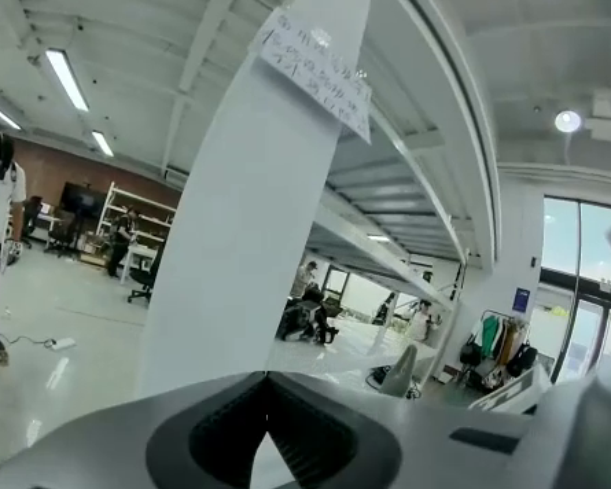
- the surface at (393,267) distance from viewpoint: 0.802 m.
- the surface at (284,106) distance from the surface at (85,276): 4.643 m.
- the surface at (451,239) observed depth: 1.366 m.
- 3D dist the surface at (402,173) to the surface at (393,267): 0.454 m.
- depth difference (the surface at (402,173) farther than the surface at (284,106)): 0.610 m.
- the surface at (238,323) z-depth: 0.313 m.
